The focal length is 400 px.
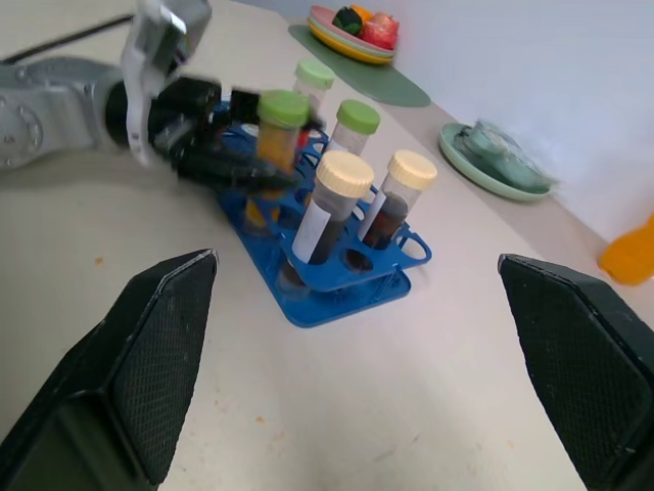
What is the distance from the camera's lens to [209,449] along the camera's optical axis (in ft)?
0.692

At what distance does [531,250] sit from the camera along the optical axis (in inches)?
20.34

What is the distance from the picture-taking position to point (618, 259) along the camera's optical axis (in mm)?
538

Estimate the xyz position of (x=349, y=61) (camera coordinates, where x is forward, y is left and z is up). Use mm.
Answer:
(818, -57, 373)

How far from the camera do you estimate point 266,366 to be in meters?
0.259

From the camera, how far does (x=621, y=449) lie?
6.1cm

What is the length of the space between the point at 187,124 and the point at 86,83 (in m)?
0.068

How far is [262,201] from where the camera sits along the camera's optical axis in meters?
0.320

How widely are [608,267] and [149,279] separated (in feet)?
2.092

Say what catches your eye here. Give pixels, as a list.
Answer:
- rack (337, 291)

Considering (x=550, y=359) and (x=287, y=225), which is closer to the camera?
(x=550, y=359)

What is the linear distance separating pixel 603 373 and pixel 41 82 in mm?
327

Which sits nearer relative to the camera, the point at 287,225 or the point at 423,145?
the point at 287,225

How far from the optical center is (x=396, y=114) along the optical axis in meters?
0.698

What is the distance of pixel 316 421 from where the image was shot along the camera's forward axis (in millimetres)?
243

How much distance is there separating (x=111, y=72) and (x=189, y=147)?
7.5 centimetres

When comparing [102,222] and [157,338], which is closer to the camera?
[157,338]

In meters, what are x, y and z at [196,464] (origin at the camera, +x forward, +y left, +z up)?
(0.203, 0.064, -0.111)
